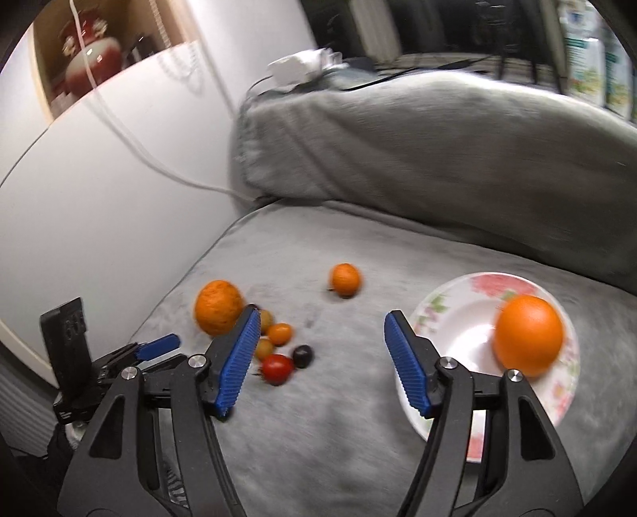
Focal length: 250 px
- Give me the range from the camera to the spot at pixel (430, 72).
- Roughly 19.6 cm.
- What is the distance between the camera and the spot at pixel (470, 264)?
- Roughly 25.3 cm.
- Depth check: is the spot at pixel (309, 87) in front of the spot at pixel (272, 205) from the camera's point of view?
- Yes.
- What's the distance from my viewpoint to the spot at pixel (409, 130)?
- Roughly 22.3 cm.
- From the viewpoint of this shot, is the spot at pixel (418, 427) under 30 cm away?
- Yes.
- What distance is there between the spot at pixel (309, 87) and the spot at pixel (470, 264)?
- Roughly 34.2 cm.
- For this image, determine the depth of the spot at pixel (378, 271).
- Roughly 29.4 cm.
